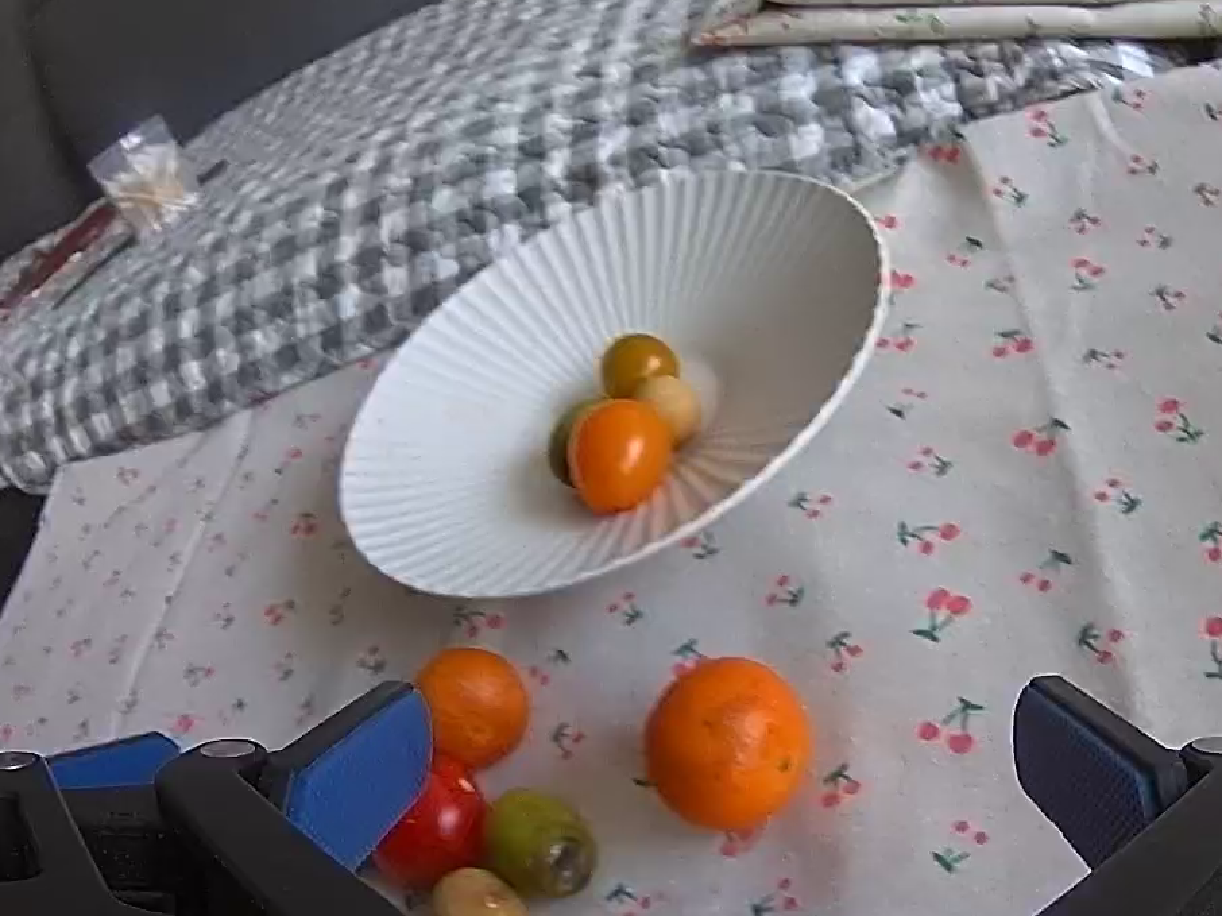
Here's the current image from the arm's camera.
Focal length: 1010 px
<question>If this photo were mirrored left-to-right, would the smaller orange fruit at 622,439 then appear to the right of the red tomato at 434,841?</question>
<answer>no</answer>
<question>Imagine a barrier running down the right edge of the frame. Which would be nearer to it sideways, the smaller orange fruit at 622,439 or the red tomato at 434,841?</question>
<answer>the smaller orange fruit</answer>
